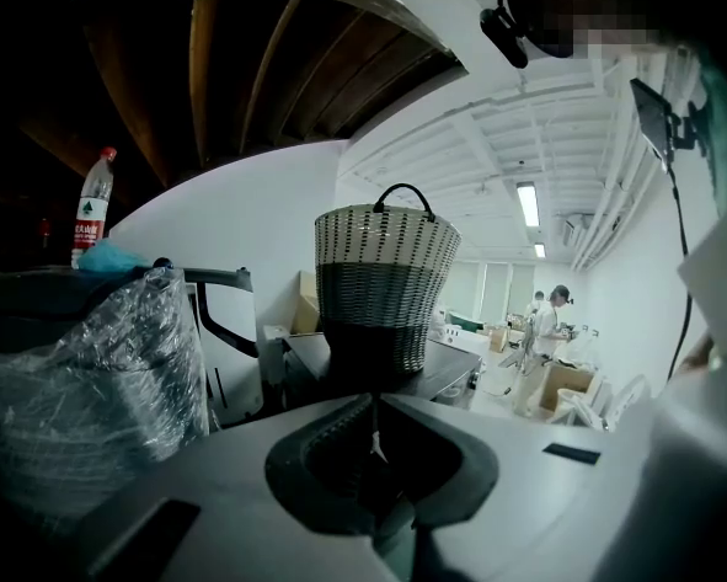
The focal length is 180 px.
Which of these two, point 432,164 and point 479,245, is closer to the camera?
point 432,164

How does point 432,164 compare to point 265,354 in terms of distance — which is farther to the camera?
point 432,164

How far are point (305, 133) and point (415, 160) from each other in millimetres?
1294

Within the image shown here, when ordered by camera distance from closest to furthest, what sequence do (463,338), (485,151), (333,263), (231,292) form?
(333,263) < (231,292) < (485,151) < (463,338)

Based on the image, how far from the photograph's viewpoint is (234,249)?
1.239 m

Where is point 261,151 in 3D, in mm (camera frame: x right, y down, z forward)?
(-790, -1076, 1161)

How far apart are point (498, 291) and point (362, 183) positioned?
14.597 feet

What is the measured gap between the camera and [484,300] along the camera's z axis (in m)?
4.639

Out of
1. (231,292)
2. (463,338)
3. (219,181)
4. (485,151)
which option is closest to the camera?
(231,292)

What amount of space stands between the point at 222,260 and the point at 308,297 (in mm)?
719

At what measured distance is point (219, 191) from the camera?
3.546 feet

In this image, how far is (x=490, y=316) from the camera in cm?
450.5

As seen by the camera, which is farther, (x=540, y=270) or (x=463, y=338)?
(x=540, y=270)

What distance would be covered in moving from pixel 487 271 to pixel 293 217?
16.947ft

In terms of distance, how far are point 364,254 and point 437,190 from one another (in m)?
2.675

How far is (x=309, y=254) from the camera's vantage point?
5.456 ft

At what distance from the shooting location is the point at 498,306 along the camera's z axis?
4.379 meters

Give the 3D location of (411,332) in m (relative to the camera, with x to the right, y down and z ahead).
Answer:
(0.126, 0.110, 0.471)

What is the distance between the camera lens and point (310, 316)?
1.306m

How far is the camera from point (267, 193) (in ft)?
4.317

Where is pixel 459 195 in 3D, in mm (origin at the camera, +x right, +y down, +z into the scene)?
(1390, -1432, 2386)

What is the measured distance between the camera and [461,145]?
149.0cm

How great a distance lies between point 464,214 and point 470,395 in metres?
3.255
